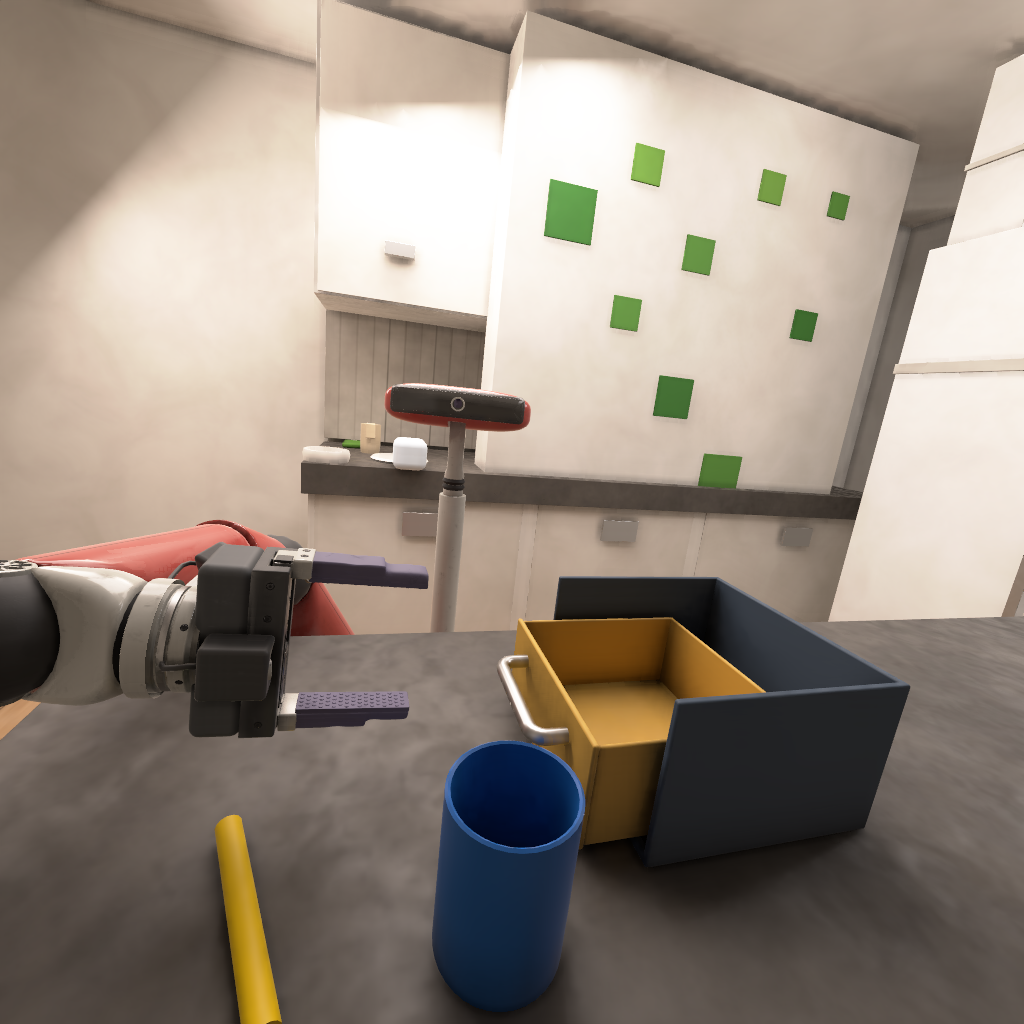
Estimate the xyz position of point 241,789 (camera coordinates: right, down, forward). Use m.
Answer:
(-0.203, 0.208, 0.359)

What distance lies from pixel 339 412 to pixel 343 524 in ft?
2.739

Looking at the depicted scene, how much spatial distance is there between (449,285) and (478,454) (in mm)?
731

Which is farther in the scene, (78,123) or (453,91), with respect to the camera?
(78,123)

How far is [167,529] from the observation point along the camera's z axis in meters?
2.481

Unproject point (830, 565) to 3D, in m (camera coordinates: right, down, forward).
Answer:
(1.775, 0.298, 2.666)

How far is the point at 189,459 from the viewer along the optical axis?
2430 millimetres

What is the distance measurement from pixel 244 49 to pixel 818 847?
319.5cm

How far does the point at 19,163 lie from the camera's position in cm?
200.5

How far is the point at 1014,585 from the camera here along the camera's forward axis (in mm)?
1505

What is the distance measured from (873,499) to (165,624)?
2488 millimetres

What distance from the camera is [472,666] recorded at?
1.828 feet

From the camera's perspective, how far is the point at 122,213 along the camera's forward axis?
2.129 m

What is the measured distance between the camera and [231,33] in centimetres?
203.7

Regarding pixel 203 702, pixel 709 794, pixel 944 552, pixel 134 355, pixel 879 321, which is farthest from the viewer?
pixel 879 321

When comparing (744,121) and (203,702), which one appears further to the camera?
(744,121)

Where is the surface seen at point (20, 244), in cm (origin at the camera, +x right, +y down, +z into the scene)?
(-212.3, -115.6, 206.7)

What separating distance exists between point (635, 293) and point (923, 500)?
140.1 centimetres

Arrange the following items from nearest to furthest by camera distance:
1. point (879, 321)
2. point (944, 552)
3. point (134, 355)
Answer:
point (944, 552)
point (134, 355)
point (879, 321)

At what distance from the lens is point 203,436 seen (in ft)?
7.942

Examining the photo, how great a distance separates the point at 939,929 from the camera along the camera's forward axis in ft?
1.020

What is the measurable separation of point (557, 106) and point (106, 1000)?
2370 millimetres

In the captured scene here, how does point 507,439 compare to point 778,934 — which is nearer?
point 778,934
